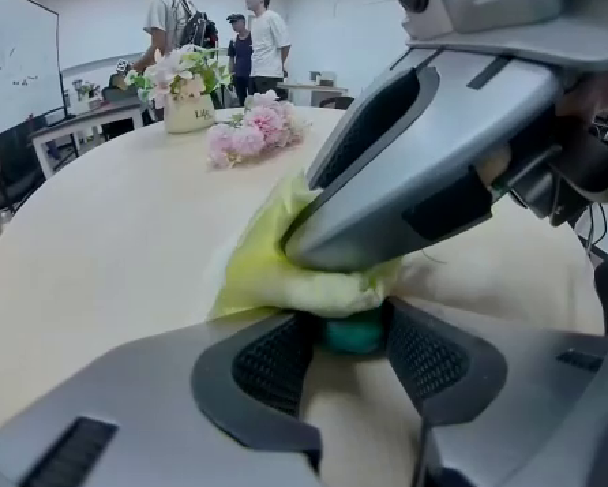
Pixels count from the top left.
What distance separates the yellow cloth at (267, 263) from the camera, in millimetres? Around 100 millimetres.
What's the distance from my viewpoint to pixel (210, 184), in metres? Around 0.235 metres.
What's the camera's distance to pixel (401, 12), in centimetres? Around 150.1 centimetres.
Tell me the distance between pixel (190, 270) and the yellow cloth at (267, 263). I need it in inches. Around 3.2 inches.
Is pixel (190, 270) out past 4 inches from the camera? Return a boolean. True
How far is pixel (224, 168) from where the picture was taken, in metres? Around 0.266 metres.
